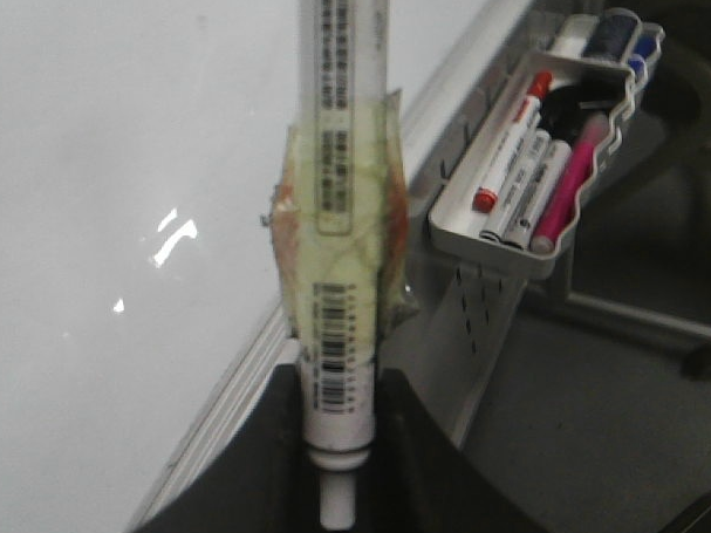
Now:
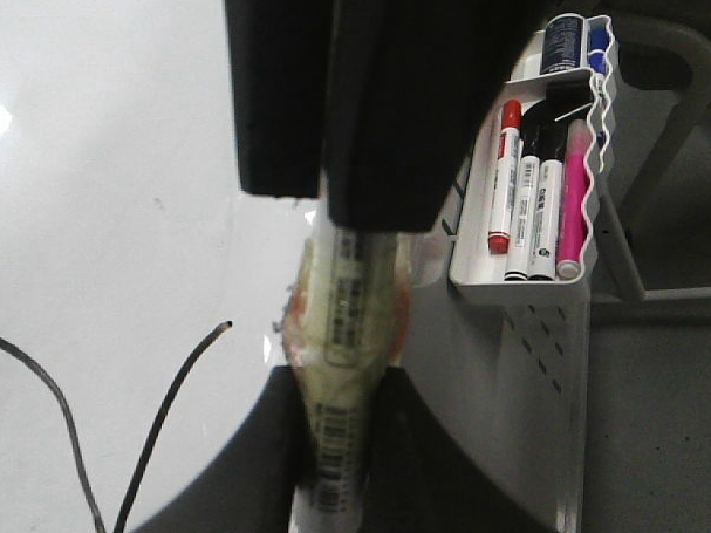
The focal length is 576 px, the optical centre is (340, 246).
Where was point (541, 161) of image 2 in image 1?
[552, 139]
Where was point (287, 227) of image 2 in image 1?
hidden
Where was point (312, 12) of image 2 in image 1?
moved
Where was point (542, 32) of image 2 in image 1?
[595, 19]
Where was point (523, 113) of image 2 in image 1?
[551, 88]
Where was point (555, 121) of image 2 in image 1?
[579, 106]
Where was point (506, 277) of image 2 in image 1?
[481, 234]
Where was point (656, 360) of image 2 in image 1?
[555, 356]
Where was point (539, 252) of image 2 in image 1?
[520, 221]
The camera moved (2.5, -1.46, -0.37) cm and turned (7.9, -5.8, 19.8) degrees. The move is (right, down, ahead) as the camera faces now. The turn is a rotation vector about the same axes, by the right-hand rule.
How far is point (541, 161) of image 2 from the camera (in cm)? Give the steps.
Match in image 1: (552, 139)
Lens distortion: small
Corrected for the turn = (552, 139) rotated by (-7.9, 5.8, -19.8) degrees = (577, 139)
Parallax in x = 577 - 541 = 36 px
Pixels from centre = 577 - 340 = 237 px
Depth = (focal length * move right - pixels from centre * move ahead) / parallax = (576 * 2.5 - 237 * (-0.37)) / 36 = (1440 - (-87.69)) / 36 = 1527.69 / 36 = 42.4 cm
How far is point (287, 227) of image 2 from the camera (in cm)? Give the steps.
Match in image 1: hidden, so can't triangulate
Depth ~ 23.5 cm
